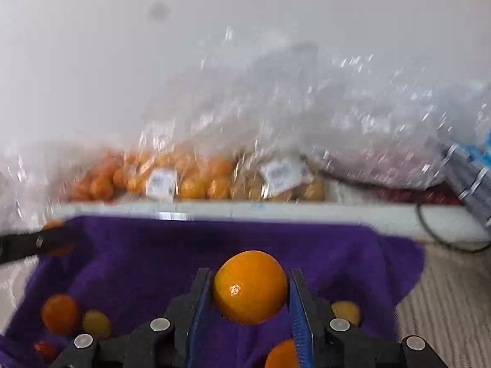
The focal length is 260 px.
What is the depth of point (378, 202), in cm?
26.3
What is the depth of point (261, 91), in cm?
31.1
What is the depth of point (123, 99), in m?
0.36
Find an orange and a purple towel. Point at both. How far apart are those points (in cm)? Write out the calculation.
Orange: at (250, 291), depth ≈ 10.0 cm
Purple towel: at (127, 266), depth ≈ 24.5 cm
Difference in the image plane ≈ 13.2 cm
Depth difference = 24.5 − 10.0 = 14.5 cm
Total distance = √(difference in the image plane² + depth difference²) = √(13.2² + 14.5²) = 19.6 cm
